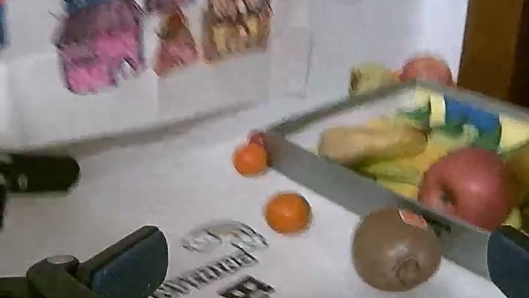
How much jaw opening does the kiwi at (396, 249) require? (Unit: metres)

0.06 metres

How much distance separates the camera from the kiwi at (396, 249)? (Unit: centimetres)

29 centimetres

